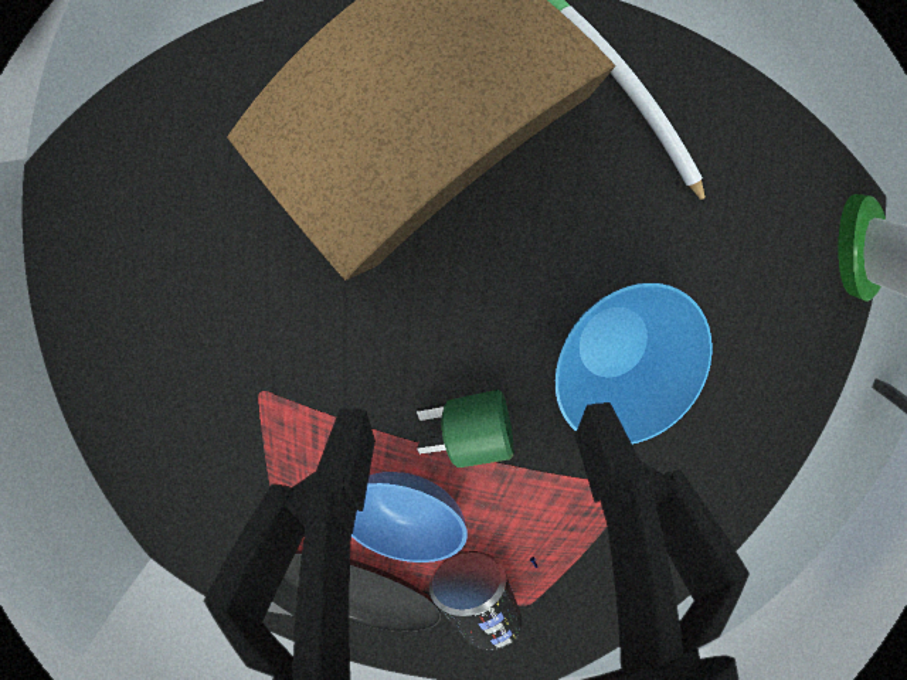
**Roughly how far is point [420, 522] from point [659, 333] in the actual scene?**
21.9 centimetres

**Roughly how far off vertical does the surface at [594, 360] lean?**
90 deg

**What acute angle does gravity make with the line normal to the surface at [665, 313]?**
61 deg

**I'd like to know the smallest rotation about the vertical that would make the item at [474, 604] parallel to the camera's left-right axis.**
75 deg

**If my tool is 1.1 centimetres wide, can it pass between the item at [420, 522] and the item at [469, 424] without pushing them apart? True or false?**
True

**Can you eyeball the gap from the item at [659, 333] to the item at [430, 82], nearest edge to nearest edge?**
7.3 centimetres

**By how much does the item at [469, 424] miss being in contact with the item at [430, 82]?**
8.2 centimetres

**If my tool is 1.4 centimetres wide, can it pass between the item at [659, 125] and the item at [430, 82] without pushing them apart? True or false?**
True

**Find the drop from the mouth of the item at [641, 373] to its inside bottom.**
3.8 centimetres

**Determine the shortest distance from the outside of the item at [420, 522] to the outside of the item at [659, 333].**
9.3 centimetres

